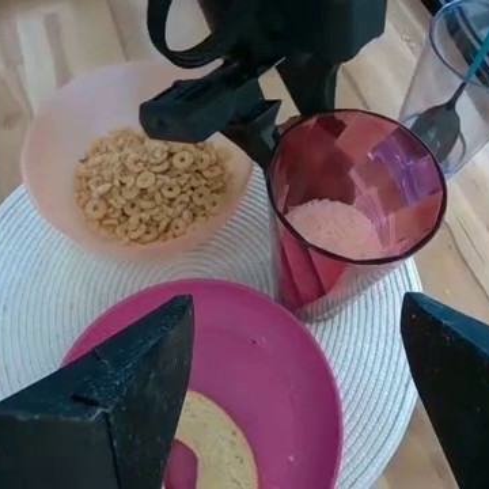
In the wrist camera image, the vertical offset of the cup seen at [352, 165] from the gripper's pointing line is 0.6 cm up.
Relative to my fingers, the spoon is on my right.
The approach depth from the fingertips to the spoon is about 23.2 cm.
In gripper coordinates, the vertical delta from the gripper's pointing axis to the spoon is 2.5 cm up.
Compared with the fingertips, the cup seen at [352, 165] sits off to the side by 4.0 cm right.
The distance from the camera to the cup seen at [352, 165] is 27.1 cm.
